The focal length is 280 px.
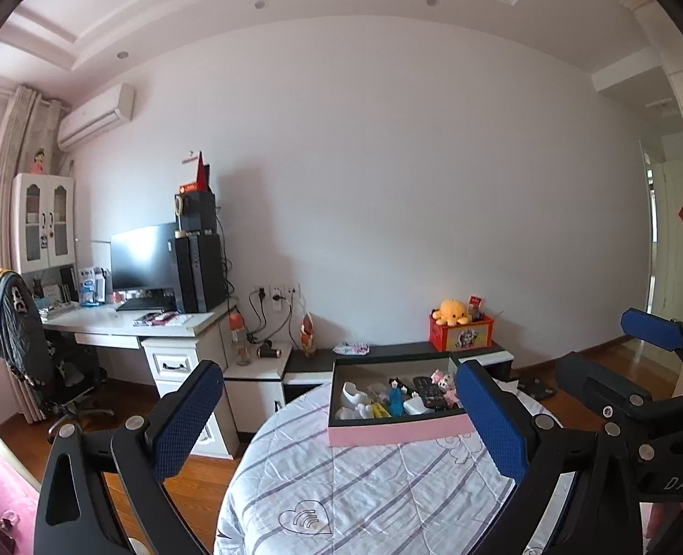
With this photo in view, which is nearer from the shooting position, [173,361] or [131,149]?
[173,361]

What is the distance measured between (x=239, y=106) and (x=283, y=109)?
0.279 metres

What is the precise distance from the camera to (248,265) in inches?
59.30

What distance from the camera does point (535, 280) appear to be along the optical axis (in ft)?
5.129

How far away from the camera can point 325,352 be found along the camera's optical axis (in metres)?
1.526

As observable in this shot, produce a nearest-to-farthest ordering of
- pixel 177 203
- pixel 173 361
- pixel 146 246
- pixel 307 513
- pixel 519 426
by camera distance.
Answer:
pixel 519 426
pixel 307 513
pixel 173 361
pixel 177 203
pixel 146 246

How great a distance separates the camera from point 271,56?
133.7cm

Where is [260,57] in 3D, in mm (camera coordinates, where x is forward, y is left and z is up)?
(1336, 506, 1397)

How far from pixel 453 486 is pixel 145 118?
90.46 inches

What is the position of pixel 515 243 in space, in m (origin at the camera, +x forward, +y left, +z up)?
(1.529, -1.097, 0.217)

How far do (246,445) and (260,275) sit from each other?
0.937 meters

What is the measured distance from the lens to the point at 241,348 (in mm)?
1285

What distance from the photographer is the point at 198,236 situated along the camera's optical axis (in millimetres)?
1152

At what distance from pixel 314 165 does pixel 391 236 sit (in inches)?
22.59

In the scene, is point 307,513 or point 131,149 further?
point 131,149

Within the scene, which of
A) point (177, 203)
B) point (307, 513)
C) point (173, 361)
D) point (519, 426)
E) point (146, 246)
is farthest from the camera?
point (146, 246)

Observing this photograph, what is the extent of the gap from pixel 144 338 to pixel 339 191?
1.221m

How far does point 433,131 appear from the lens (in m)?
1.435

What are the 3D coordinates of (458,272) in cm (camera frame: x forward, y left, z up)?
(154.2, -67.7, 2.9)

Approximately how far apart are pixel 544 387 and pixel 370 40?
100.47 inches

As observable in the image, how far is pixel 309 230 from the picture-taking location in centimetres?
149.0

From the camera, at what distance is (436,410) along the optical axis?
446 mm

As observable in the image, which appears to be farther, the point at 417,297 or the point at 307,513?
the point at 417,297
